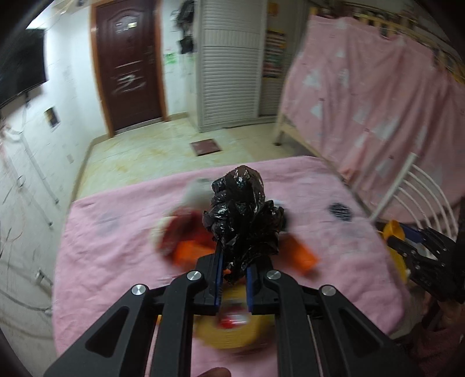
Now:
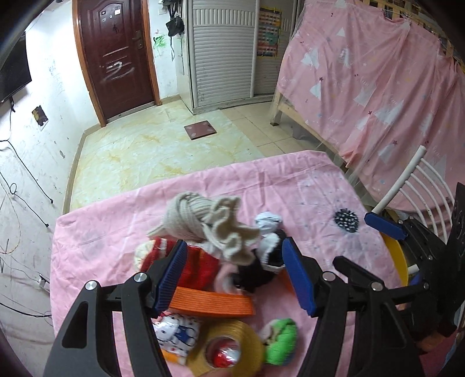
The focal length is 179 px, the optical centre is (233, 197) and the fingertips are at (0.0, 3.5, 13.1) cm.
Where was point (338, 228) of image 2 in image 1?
[334, 217]
